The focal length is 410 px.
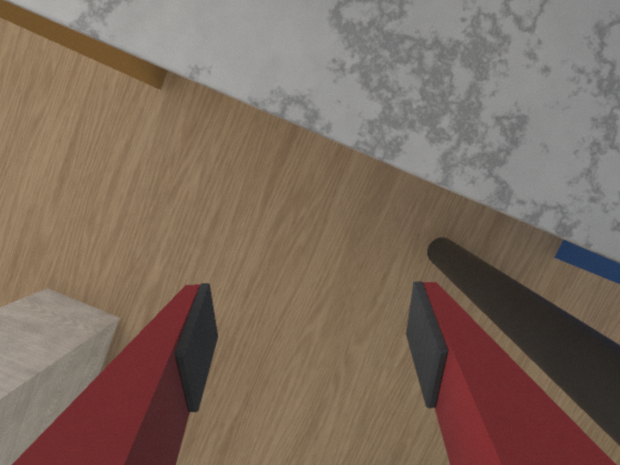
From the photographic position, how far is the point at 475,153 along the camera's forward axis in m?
0.343

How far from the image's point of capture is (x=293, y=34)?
33.8 centimetres

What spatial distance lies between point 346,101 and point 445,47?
3.58 inches

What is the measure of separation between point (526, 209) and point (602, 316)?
1.213 metres

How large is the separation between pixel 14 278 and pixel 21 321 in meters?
0.289

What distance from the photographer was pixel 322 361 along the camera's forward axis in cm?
135.3

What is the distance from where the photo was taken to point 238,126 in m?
1.257

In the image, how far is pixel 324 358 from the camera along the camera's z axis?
4.433 ft

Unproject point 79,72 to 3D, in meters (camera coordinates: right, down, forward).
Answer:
(-0.694, -0.485, 1.264)

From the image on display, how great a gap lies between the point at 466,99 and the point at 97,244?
129.8 centimetres

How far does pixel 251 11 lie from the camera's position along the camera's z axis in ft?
1.108

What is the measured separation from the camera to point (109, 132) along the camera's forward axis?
1286 mm

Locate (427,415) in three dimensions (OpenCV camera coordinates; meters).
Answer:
(0.389, 0.604, 1.358)

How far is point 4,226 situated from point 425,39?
4.874ft

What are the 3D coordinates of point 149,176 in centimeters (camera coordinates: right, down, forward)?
(-49.9, -17.3, 129.8)

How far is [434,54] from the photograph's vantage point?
33.3 cm

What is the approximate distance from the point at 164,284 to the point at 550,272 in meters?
1.217

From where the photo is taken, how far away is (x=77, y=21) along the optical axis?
348 mm
